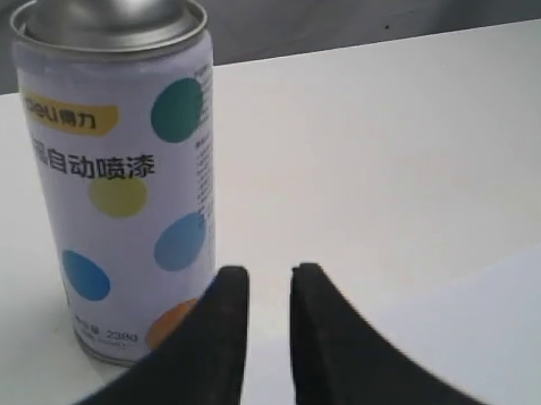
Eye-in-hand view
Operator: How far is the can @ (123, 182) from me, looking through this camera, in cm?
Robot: 17.1
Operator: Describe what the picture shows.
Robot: A spray paint can with colorful dots on its label stands on a white surface, with two dark gripper fingers reaching in from the bottom edge.
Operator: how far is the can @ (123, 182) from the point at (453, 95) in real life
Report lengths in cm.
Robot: 34.1
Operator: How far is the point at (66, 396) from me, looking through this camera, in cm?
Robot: 21.7
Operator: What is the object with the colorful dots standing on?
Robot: It is standing on a white surface.
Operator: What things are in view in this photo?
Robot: A spray paint can, a white surface and two dark gripper fingers are in view.
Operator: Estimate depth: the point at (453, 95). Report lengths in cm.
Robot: 44.2
